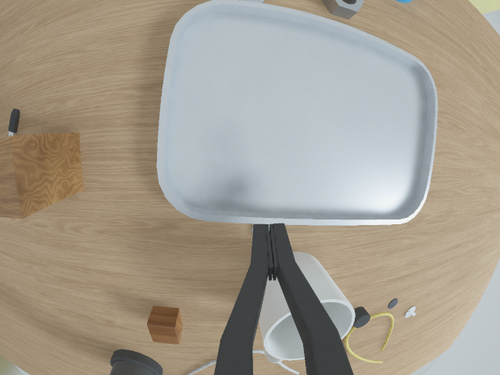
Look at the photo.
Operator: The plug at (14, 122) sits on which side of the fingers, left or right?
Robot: left
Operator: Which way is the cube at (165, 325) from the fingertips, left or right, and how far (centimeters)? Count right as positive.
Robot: -10.3
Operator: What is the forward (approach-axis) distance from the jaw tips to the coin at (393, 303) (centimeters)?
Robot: 2.4
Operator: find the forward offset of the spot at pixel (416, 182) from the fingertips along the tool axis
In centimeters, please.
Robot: 9.5
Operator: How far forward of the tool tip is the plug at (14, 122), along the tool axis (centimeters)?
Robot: 7.6
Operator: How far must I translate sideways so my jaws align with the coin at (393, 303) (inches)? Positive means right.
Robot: +8.9
